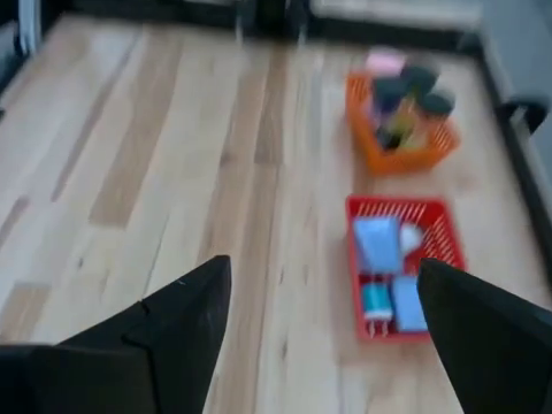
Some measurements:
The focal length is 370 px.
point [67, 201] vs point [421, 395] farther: point [67, 201]
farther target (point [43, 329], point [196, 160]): point [196, 160]
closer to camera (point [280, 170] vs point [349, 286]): point [349, 286]
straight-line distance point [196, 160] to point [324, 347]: 279 mm
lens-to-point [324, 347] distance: 366 mm
